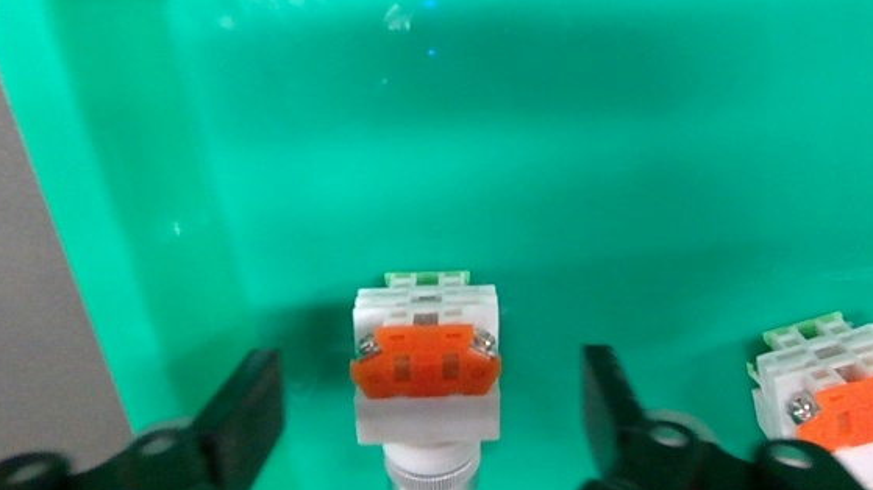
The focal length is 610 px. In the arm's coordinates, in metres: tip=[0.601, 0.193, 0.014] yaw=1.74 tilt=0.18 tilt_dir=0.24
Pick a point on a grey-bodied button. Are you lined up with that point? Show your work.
Grey-bodied button: pixel (427, 387)
Where the gripper would land: (433, 394)
Error right in the image ~ 0.000 m
Error up in the image ~ 0.010 m
Image right, in the arm's axes = (cos(yaw), sin(yaw)) = (cos(1.74), sin(1.74)) = (-0.168, 0.986)
Image up, in the arm's axes = (-sin(yaw), cos(yaw)) = (-0.986, -0.168)
Move = error right * image right + error up * image up = 0.000 * (-0.168, 0.986) + 0.010 * (-0.986, -0.168) = (-0.010, -0.002) m
Target = tip + move = (0.601, 0.193) + (-0.010, -0.002) = (0.591, 0.191) m
Distance to move = sqrt((-0.010)**2 + (-0.002)**2) = 0.010 m
Lined up (within 0.02 m)? 0.010 < 0.02, so yes
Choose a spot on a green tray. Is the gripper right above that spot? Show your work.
Green tray: pixel (436, 66)
Where the gripper would land: (433, 394)
Error right in the image ~ 0.004 m
Error up in the image ~ 0.087 m
Image right, in the arm's axes = (cos(yaw), sin(yaw)) = (cos(1.74), sin(1.74)) = (-0.168, 0.986)
Image up, in the arm's axes = (-sin(yaw), cos(yaw)) = (-0.986, -0.168)
Move = error right * image right + error up * image up = 0.004 * (-0.168, 0.986) + 0.087 * (-0.986, -0.168) = (-0.086, -0.011) m
Target = tip + move = (0.601, 0.193) + (-0.086, -0.011) = (0.515, 0.182) m
Distance to move = sqrt((-0.086)**2 + (-0.011)**2) = 0.087 m
Lined up (within 0.02 m)? 0.087 >= 0.02, so no
